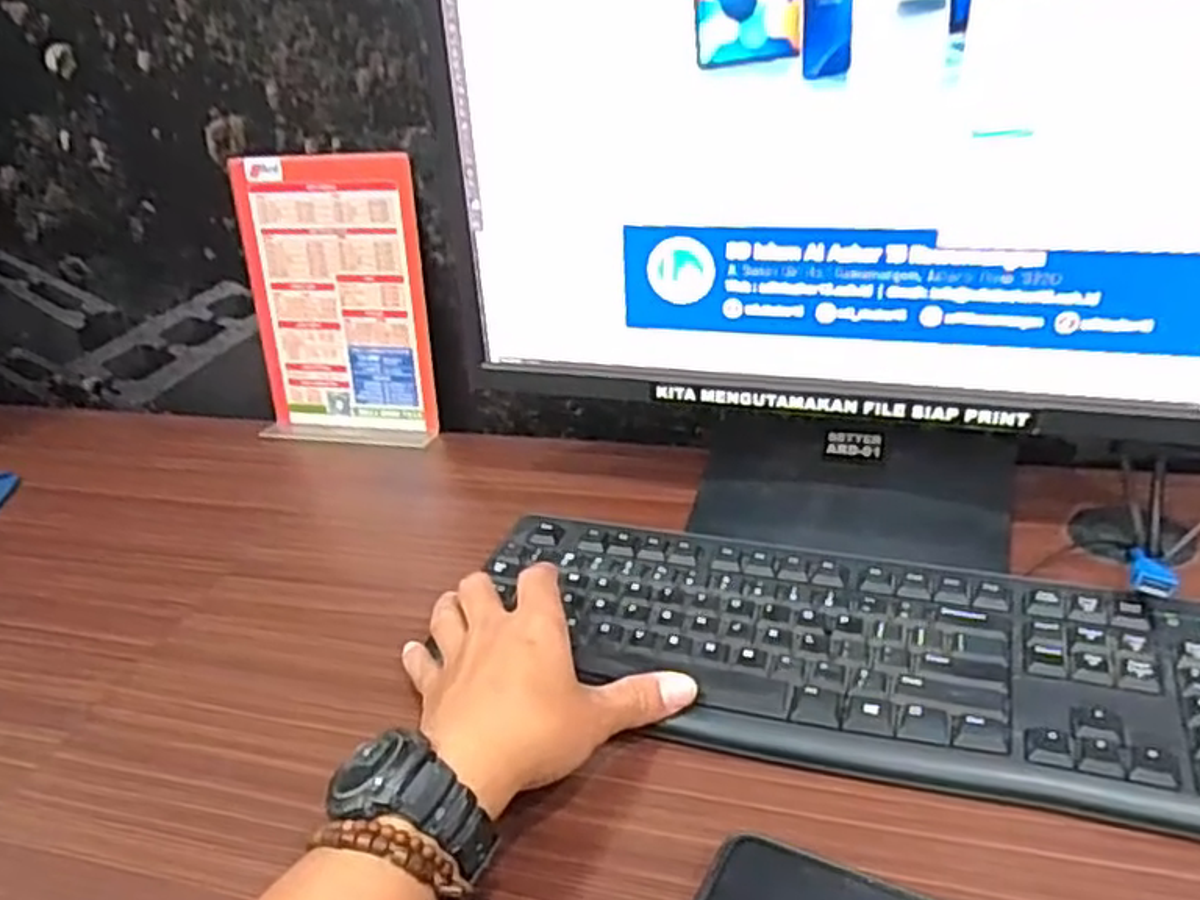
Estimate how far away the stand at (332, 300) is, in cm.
73.0
